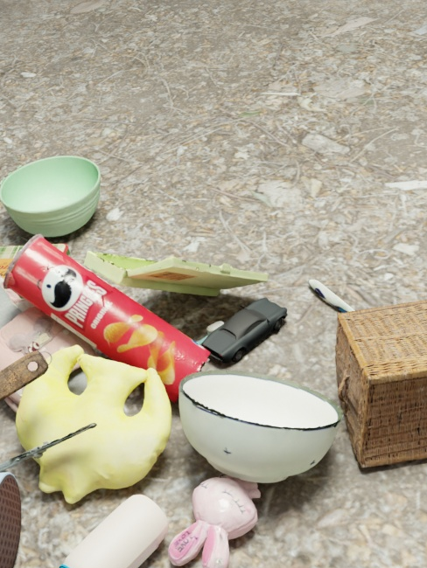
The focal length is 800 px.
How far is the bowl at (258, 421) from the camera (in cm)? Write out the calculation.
Edge pixels: (178, 404), (334, 439)
Physical size ≈ 15.3 cm
Apparent size = sqrt((334 - 178)^2 + (439 - 404)^2) = 160 px
Distance from the camera = focal length * physical size / apparent size = 800 * 15.3 / 160 = 76.5 cm
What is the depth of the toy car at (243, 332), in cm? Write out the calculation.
Edge pixels: (209, 357), (280, 306)
Physical size ≈ 10.1 cm
Apparent size = sqrt((280 - 209)^2 + (357 - 306)^2) = 87 px
Distance from the camera = focal length * physical size / apparent size = 800 * 10.1 / 87 = 92.9 cm
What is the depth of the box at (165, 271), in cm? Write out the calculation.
Edge pixels: (85, 259), (267, 281)
Physical size ≈ 21.4 cm
Apparent size = sqrt((267 - 85)^2 + (281 - 259)^2) = 183 px
Distance from the camera = focal length * physical size / apparent size = 800 * 21.4 / 183 = 93.6 cm
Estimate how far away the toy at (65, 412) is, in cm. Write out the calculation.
Edge pixels: (75, 345), (75, 503)
Physical size ≈ 16.1 cm
Apparent size = 503 - 345 = 158 px
Distance from the camera = focal length * physical size / apparent size = 800 * 16.1 / 158 = 81.5 cm
